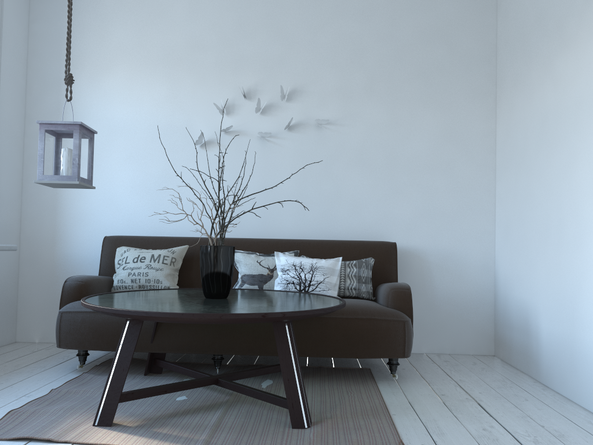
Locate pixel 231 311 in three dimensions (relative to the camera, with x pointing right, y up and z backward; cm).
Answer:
(-26, -33, -210)

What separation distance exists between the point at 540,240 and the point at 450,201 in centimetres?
89

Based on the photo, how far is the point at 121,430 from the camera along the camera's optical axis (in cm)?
210

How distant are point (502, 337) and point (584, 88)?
183 centimetres

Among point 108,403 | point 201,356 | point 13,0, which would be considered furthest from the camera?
point 13,0

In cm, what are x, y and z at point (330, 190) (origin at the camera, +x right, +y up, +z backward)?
(26, 31, -393)

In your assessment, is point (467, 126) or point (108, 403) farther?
point (467, 126)

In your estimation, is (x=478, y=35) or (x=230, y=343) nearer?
(x=230, y=343)

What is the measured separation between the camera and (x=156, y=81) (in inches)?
158

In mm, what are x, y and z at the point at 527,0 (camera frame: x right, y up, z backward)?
(1513, 1514, -3367)

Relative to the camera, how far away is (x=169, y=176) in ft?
13.0

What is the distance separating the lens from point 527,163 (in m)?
3.31

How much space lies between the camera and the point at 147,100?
4005 mm

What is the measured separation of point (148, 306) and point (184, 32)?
260cm

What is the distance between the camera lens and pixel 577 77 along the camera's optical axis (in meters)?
2.70

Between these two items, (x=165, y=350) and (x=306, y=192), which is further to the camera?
(x=306, y=192)

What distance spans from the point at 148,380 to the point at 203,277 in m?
0.77

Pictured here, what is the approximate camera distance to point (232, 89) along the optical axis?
3984 mm

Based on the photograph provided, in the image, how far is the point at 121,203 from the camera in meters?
3.98

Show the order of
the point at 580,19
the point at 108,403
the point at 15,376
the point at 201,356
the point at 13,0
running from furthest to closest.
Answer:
the point at 13,0 > the point at 201,356 > the point at 15,376 > the point at 580,19 > the point at 108,403

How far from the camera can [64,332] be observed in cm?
300

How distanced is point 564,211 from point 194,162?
257cm

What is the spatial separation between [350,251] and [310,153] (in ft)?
2.75
